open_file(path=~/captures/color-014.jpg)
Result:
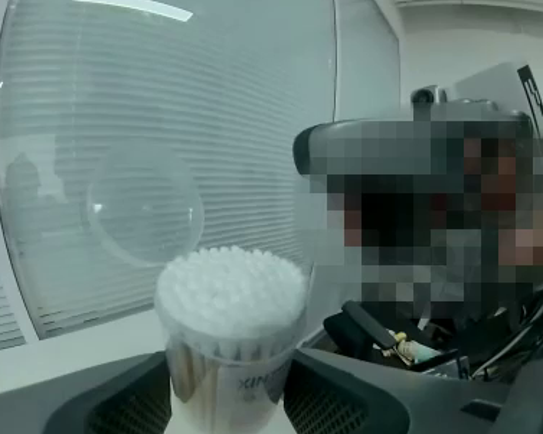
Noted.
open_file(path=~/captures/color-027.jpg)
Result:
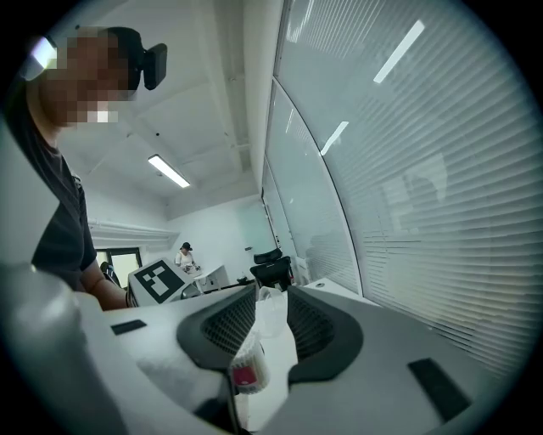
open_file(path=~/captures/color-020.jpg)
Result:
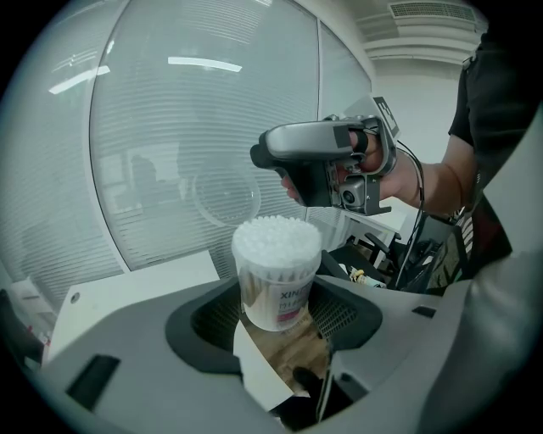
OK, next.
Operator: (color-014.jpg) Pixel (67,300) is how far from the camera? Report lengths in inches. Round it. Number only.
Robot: 13
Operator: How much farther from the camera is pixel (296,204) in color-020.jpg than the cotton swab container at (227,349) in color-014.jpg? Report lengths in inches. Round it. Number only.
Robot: 30
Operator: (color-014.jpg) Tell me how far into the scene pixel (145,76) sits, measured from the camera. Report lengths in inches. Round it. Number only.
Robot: 15
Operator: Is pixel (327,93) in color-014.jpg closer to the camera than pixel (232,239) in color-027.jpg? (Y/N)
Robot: Y
